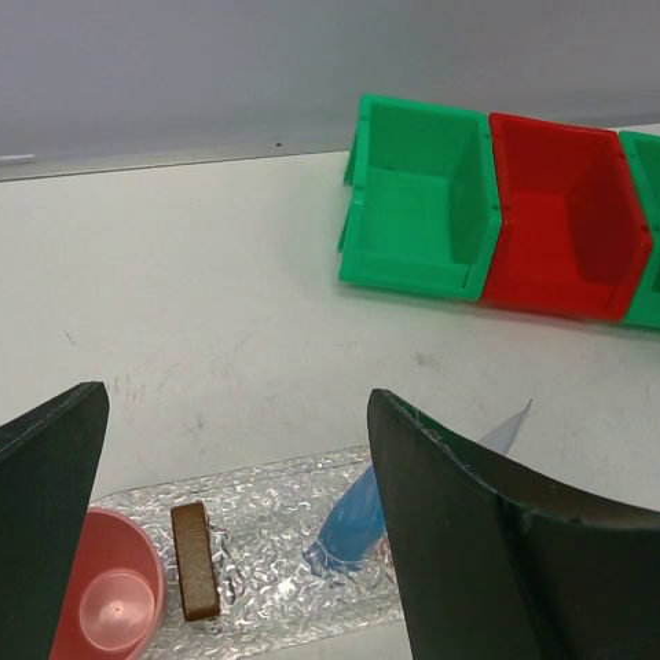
Input: How wide must the gripper open to fit around the far-edge green bin at <422, 226>?
Output: 11.9 cm
Input: How far back from the lens is the far-edge green bin at <422, 226>?
Output: 52.4 cm
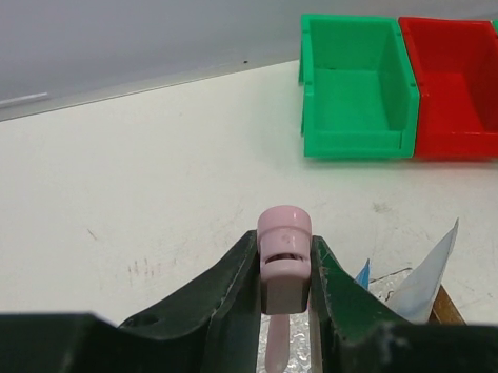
Input: How far back from the lens is the far-edge green bin at <356, 75>?
Output: 55.8 cm
